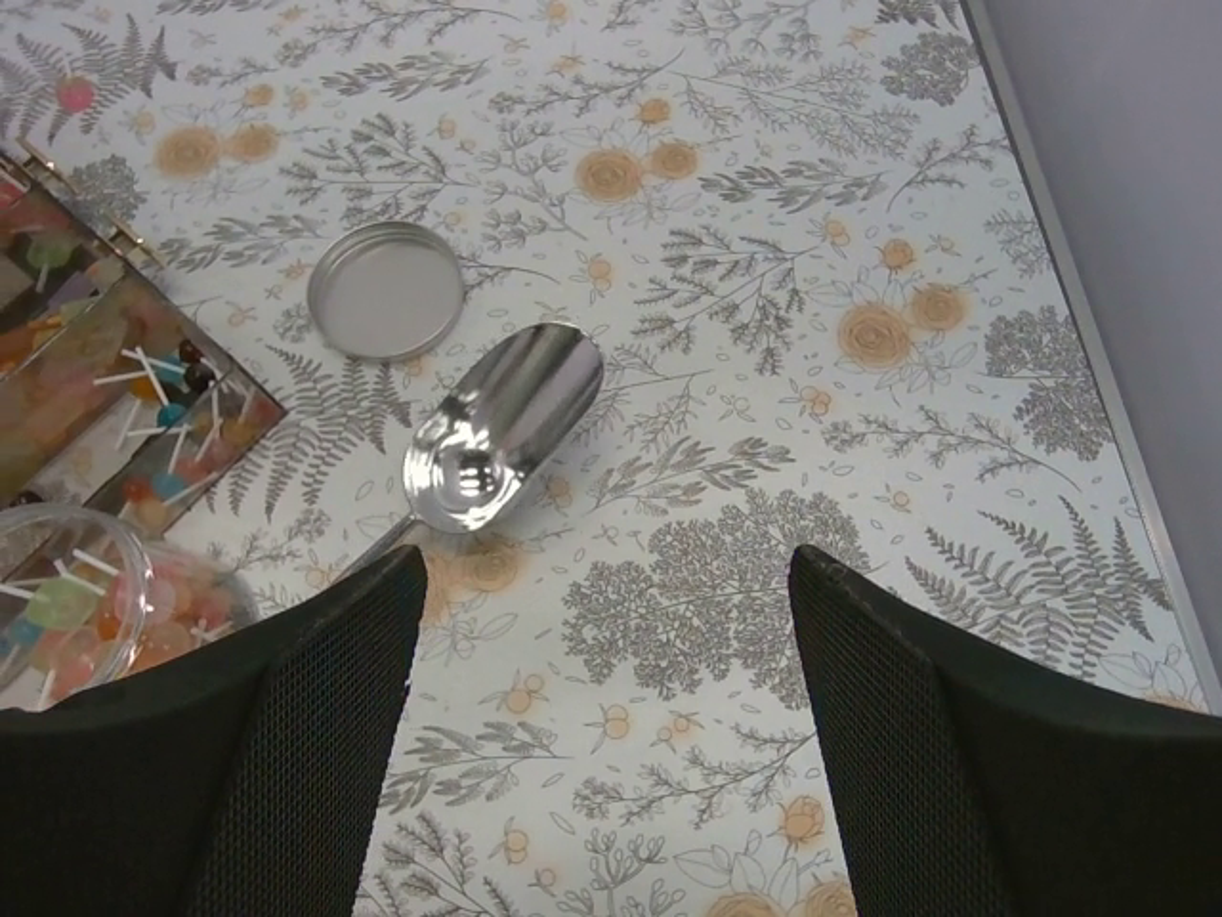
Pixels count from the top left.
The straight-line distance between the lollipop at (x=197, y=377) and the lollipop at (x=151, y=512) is 0.074 meters.
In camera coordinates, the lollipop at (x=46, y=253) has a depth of 0.431 meters.
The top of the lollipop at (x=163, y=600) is 0.082 meters above the table.
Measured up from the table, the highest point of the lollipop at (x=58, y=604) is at 0.051 meters.
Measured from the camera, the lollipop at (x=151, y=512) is 0.375 meters away.
